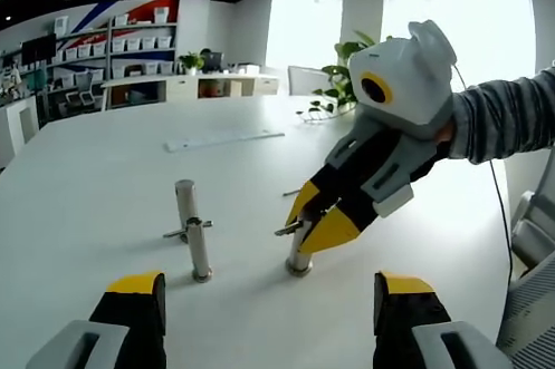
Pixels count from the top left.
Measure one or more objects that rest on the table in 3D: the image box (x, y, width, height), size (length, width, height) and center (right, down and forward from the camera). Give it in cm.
1. metal cylinder: [186, 216, 26, 66]; [1.4, 1.0, 6.4]; [-6.2, 5.8, 18.0] cm

